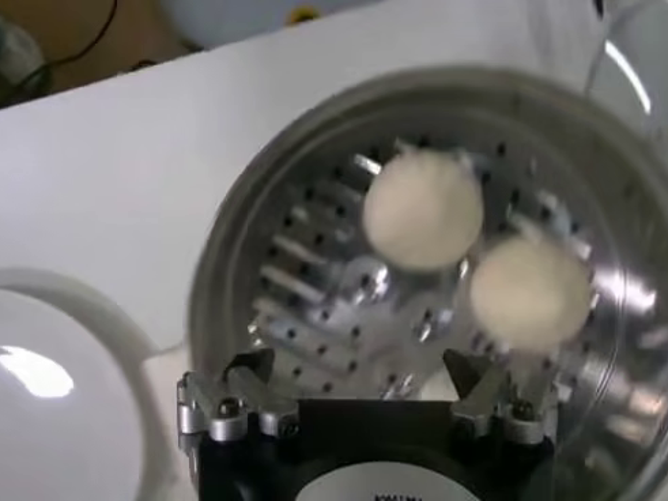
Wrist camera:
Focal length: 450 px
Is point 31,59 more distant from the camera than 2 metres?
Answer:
no
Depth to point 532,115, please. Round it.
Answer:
The camera is 27 centimetres from point 532,115.
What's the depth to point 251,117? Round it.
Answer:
46 centimetres from the camera.
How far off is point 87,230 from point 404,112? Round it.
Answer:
34 centimetres or so.
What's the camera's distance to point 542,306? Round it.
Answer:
Point 542,306 sits about 27 centimetres away.
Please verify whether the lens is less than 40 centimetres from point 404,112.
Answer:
yes
